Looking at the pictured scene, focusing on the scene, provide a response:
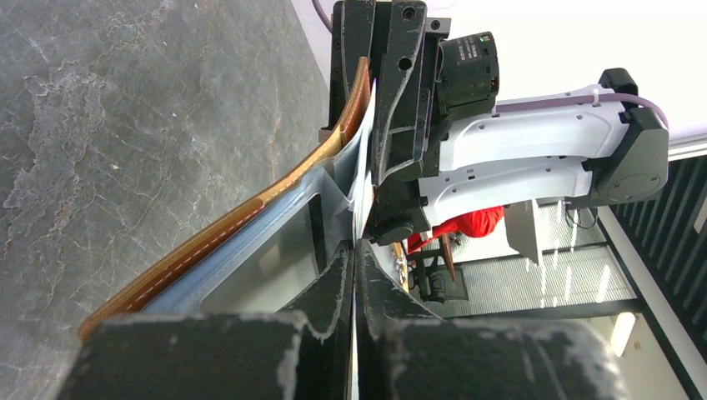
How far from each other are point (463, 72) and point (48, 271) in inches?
12.09

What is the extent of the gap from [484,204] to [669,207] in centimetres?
418.1

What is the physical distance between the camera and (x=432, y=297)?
399.2cm

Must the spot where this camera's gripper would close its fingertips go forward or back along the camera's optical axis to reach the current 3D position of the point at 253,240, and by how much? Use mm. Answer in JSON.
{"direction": "back", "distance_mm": 32}

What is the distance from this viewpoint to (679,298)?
3.440m

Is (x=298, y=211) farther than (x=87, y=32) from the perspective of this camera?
No

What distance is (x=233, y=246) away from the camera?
0.364ft

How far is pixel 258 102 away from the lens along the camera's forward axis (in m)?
0.404

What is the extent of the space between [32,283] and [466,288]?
442.4 cm

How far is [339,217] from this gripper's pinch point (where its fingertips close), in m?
0.013

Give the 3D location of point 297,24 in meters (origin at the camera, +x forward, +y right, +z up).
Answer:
(0.575, -0.100, 0.283)

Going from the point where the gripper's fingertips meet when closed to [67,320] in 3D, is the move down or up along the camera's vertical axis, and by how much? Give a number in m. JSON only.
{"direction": "down", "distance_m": 0.040}

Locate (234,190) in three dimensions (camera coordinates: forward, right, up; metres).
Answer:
(0.330, -0.115, 0.010)

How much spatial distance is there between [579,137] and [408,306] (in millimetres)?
364

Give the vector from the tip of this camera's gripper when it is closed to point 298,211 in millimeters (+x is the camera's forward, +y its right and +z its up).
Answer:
(-14, -21, 15)

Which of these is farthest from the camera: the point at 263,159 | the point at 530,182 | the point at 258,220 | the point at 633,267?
the point at 633,267

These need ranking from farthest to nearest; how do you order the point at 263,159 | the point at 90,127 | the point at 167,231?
the point at 263,159, the point at 167,231, the point at 90,127

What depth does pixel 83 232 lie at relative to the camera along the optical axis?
0.191 metres

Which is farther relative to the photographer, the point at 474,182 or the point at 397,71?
the point at 474,182

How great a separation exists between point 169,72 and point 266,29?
0.728ft

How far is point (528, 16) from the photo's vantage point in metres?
0.594

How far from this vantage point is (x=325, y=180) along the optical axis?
144 mm

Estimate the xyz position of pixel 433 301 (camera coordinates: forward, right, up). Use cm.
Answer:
(400.8, 82.9, -111.6)

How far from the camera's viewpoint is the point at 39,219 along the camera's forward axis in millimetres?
172

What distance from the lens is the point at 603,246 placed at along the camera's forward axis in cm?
456.0

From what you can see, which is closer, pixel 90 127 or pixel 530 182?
pixel 90 127

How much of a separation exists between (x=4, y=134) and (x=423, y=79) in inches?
9.18
